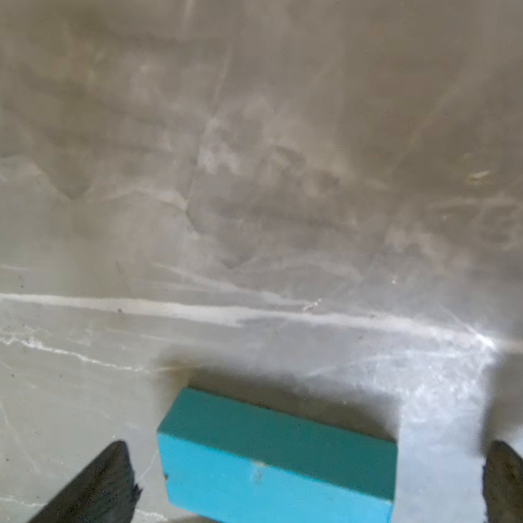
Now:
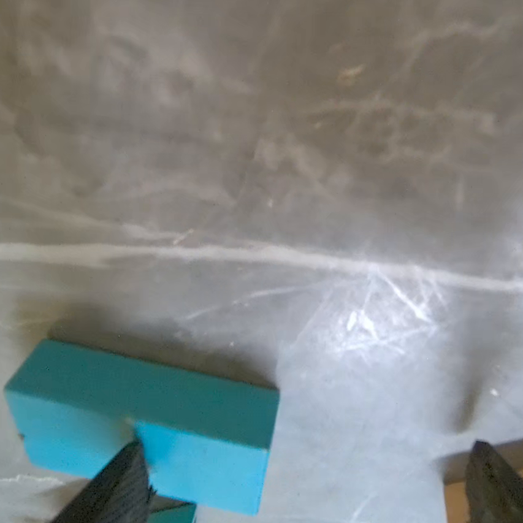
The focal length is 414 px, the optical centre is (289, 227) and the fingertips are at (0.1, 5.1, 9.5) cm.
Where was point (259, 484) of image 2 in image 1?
out of view
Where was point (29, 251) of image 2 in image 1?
[178, 309]
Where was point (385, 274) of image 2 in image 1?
[498, 348]
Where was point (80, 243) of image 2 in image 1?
[221, 305]
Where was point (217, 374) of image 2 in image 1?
[338, 426]
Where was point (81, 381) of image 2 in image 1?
[211, 426]
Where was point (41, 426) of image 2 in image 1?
[184, 467]
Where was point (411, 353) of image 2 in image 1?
[520, 425]
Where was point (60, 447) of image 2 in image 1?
[196, 488]
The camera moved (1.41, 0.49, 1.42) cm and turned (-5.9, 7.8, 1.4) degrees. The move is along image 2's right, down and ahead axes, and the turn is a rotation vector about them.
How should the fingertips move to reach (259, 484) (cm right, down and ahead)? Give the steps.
In image 1: out of view, so can't triangulate
Estimated depth: about 9.8 cm
Right of the camera: about -0.7 cm
Down from the camera: about 5.7 cm
From the fingertips = (right, down, depth) - fingertips = (-0.7, 5.7, 9.8) - (0.1, 5.1, 9.5) = (-0.8, 0.6, 0.3) cm
If I closed now, would that point be between the fingertips? yes
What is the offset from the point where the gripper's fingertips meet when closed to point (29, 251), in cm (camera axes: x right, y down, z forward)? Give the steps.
In image 1: (178, 309)
Lens distortion: small
Corrected for the turn = (178, 309) rotated by (5.9, -7.8, -1.4) degrees = (119, 272)
Shift in x = 119 - 29 = 90 px
Pixels from centre = 119 - 289 = -170 px
Depth = (focal length * move right - pixels from centre * move ahead) / shift = (414 * 1.41 - (-170) * 1.42) / 90 = (583.74 - (-241.4)) / 90 = 825.14 / 90 = 9.2 cm
Right of the camera = (x - centre x) * depth / focal length = (29 - 289) * 9.2 / 414 = -5.8 cm
Down from the camera = (y - centre y) * depth / focal length = (251 - 227) * 9.2 / 414 = 0.5 cm
From the fingertips = (right, down, depth) - fingertips = (-5.8, 0.5, 9.2) - (0.1, 5.1, 9.5) = (-5.9, -4.6, -0.3) cm
If I closed now, would that point be between the fingertips? no
